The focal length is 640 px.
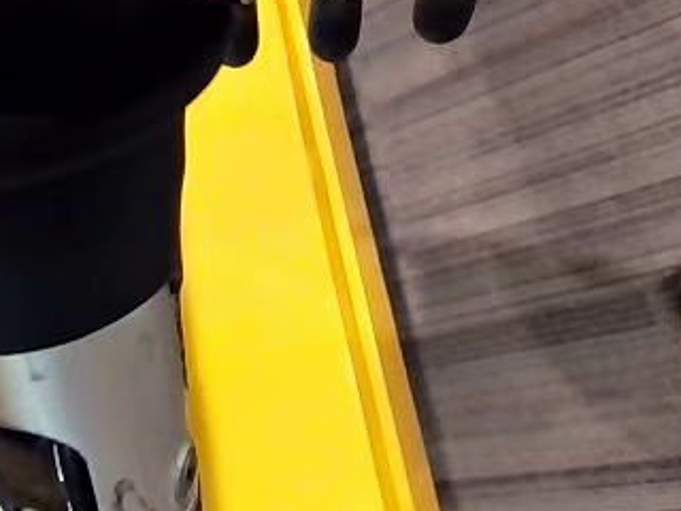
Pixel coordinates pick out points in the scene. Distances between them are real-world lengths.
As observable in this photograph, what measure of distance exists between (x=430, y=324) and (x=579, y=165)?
18.9cm

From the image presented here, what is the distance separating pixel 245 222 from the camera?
45.9cm

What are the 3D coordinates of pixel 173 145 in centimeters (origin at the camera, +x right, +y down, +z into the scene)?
(-1.7, -1.1, 6.4)

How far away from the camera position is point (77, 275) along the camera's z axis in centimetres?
6.1

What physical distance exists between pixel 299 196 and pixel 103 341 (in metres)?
0.392

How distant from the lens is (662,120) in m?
0.567

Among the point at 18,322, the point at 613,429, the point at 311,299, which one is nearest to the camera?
the point at 18,322

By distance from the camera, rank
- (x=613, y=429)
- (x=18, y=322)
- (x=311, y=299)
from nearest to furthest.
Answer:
1. (x=18, y=322)
2. (x=311, y=299)
3. (x=613, y=429)

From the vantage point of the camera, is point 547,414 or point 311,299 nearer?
point 311,299

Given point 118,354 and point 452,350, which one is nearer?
point 118,354

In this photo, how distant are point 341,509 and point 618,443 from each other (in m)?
0.255

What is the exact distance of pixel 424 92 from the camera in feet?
2.115

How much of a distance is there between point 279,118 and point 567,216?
272 mm

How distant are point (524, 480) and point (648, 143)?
0.969ft

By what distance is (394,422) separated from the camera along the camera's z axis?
433 mm

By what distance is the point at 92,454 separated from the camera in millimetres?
71

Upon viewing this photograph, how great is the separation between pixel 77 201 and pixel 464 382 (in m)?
0.585

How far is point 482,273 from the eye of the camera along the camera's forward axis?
61.5 cm

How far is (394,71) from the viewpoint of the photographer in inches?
25.92

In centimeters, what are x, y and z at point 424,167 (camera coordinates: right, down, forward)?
(7.9, -8.6, 64.0)

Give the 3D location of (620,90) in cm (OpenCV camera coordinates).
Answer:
(23.1, -14.0, 58.0)

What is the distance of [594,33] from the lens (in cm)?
58.9

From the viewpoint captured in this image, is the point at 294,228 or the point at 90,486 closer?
the point at 90,486
